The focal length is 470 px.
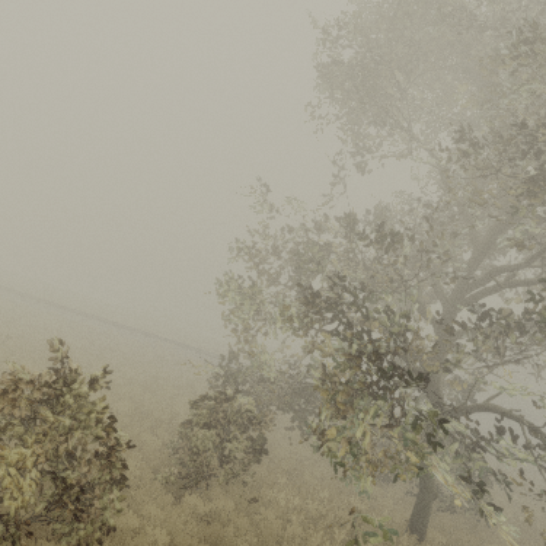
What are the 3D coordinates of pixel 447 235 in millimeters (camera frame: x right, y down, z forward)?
(6103, -1434, 16966)

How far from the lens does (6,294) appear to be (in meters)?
33.7

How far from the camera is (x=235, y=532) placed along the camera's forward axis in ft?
34.4

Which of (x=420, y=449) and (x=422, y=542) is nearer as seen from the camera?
(x=420, y=449)

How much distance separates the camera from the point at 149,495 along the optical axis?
10.6 meters

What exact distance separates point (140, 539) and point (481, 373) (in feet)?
44.2

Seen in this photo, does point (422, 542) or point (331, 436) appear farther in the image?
point (422, 542)

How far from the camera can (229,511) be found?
11678 mm

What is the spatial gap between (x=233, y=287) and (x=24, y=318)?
1965 cm

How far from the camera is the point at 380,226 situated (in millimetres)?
10833

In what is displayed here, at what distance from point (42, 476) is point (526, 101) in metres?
11.7

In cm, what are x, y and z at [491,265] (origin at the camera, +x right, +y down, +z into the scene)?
(767, -37, 1727)

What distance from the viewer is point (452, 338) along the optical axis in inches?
559

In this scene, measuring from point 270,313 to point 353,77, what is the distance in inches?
305

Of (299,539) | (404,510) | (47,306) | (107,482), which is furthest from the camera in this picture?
(47,306)

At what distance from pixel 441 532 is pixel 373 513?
1945mm

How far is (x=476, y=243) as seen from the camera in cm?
1441

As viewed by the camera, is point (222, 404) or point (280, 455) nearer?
point (222, 404)

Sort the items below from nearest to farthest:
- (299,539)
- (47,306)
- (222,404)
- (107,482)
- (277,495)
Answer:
1. (107,482)
2. (299,539)
3. (222,404)
4. (277,495)
5. (47,306)

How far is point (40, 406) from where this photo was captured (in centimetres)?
699
